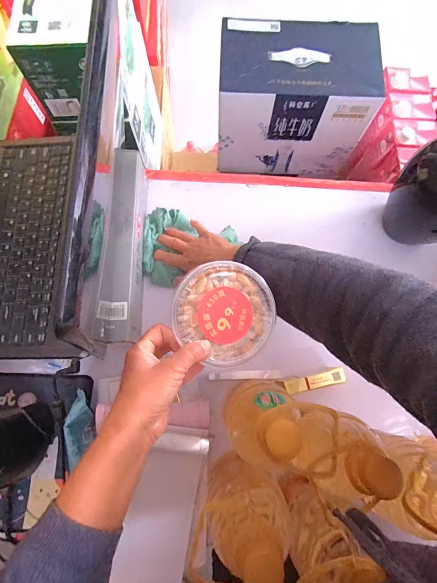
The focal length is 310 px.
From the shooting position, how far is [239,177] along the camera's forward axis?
0.585 meters

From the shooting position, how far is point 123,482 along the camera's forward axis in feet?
0.816

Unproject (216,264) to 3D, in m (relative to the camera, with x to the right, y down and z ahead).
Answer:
(-0.002, -0.029, 0.339)

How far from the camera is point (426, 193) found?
1.472ft

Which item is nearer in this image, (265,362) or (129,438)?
(129,438)

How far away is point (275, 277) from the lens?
0.355m

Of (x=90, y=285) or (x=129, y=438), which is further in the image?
(x=90, y=285)

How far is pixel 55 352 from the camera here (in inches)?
17.20

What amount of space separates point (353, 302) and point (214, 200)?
0.370 metres

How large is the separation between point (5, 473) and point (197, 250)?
0.379 meters

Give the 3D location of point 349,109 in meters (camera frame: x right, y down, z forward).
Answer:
(0.223, -0.310, 0.534)

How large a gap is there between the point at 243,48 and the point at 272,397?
1.844ft

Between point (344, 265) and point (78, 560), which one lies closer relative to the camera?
point (78, 560)

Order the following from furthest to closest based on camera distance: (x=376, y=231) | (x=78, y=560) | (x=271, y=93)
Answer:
1. (x=376, y=231)
2. (x=271, y=93)
3. (x=78, y=560)

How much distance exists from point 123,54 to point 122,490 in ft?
2.340

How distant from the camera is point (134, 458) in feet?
0.841

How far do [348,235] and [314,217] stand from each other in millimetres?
72

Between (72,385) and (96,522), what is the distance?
0.272 m

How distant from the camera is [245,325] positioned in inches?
13.17

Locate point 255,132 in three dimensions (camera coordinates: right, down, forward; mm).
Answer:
(70, -300, 593)

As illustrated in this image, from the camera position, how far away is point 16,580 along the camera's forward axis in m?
0.207

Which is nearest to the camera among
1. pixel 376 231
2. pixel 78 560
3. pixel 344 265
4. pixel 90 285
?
pixel 78 560

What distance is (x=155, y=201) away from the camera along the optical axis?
0.565 meters
